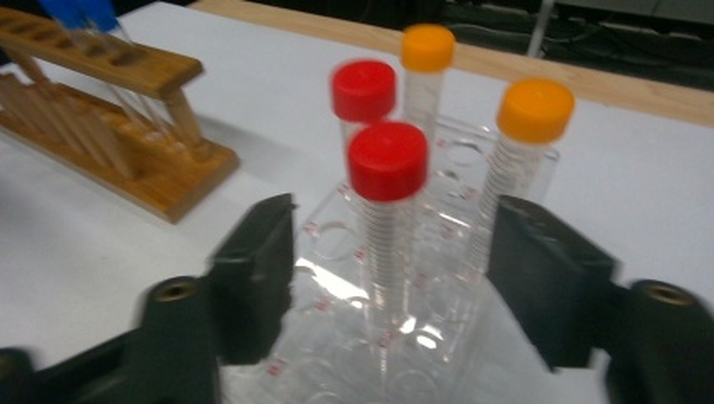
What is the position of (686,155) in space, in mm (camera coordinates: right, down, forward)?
(234, -33, 258)

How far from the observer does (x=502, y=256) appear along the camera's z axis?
9.0 centimetres

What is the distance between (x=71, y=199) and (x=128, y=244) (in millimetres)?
77

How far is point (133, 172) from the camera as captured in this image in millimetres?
250

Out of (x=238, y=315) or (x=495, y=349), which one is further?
(x=495, y=349)

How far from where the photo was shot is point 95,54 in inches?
9.40

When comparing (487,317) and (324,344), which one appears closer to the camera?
(324,344)

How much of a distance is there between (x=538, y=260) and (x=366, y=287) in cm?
6.6

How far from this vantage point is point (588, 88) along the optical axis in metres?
0.36

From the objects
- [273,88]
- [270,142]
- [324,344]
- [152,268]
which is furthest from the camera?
[273,88]

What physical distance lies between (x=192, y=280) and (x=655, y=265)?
0.24m

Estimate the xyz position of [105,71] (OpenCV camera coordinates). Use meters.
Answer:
(-0.151, -0.078, 0.218)

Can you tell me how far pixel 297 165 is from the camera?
277 millimetres

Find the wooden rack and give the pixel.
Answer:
[108, 127]

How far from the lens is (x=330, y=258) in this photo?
0.455ft

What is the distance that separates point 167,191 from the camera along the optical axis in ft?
0.81

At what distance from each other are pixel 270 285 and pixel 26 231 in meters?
0.27

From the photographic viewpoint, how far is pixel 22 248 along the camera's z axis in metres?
0.24
